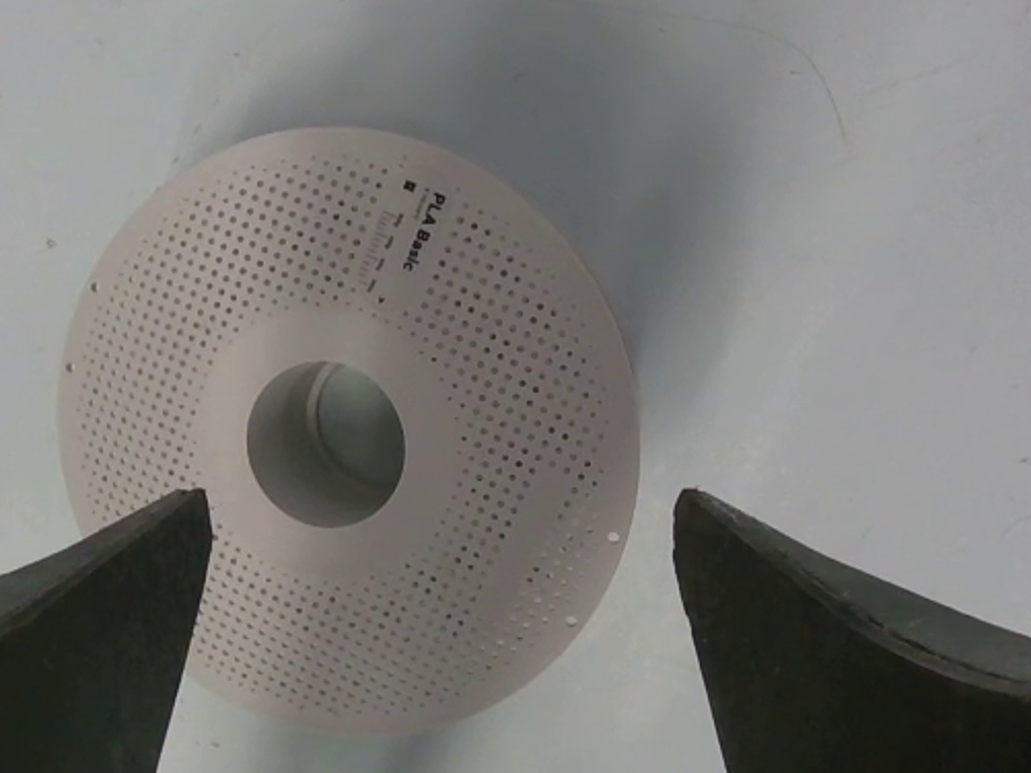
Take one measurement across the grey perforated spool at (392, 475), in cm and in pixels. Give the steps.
True size ≈ 19.6 cm
Opposite edges: (171, 182), (540, 671)
Size in pixels = √((540 − 171)² + (671 − 182)²) = 613 px
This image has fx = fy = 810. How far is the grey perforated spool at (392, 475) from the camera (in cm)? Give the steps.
Distance from the camera = focal length × true size ÷ size in pixels = 810 × 19.6 ÷ 613 = 25.9 cm
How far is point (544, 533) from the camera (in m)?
0.24
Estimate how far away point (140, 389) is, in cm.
27.0
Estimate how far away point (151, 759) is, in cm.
12.2
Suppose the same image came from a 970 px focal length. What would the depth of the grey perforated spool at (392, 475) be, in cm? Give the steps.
Distance from the camera = focal length × true size ÷ size in pixels = 970 × 19.6 ÷ 613 = 31.0 cm
